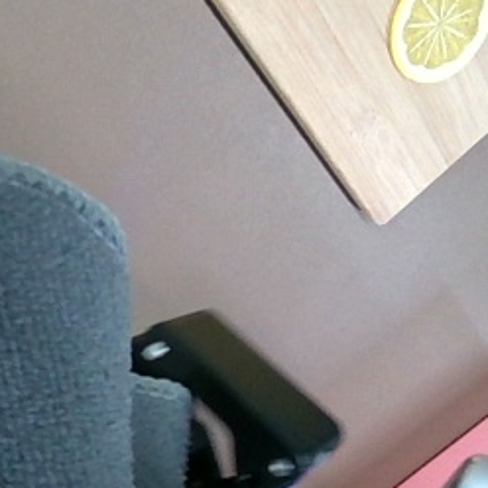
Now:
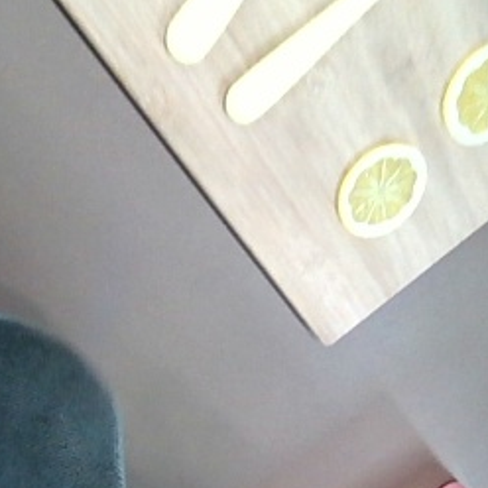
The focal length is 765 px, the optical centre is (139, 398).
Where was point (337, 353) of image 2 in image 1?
[390, 236]
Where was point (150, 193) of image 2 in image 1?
[169, 33]
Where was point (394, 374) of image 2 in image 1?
[455, 264]
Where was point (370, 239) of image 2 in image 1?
[428, 85]
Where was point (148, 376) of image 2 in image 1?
[178, 269]
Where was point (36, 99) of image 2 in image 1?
out of view
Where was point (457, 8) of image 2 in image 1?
out of view
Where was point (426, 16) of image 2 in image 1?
out of view
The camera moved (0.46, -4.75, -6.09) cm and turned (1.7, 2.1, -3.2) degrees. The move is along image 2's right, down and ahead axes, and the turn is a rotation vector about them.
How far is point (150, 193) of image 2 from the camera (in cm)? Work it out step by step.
In image 1: (169, 33)
Lens distortion: small
Corrected for the turn = (169, 33) rotated by (-1.7, -2.1, 3.2) degrees = (160, 62)
Parallax in y = 62 - 193 = -131 px
Pixels from centre = 62 - 398 = -336 px
Depth = (focal length · move down - pixels from centre · move ahead) / parallax = (765 · (-4.75) - (-336) · (-6.09)) / (-131) = (-3633.75 - 2046.24) / (-131) = -5679.99 / (-131) = 43.4 cm
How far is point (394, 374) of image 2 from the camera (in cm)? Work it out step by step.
In image 1: (455, 264)
Lens distortion: small
Corrected for the turn = (455, 264) rotated by (-1.7, -2.1, 3.2) degrees = (428, 306)
Parallax in y = 306 - 374 = -68 px
Pixels from centre = 306 - 398 = -92 px
Depth = (focal length · move down - pixels from centre · move ahead) / parallax = (765 · (-4.75) - (-92) · (-6.09)) / (-68) = (-3633.75 - 560.28) / (-68) = -4194.03 / (-68) = 61.7 cm
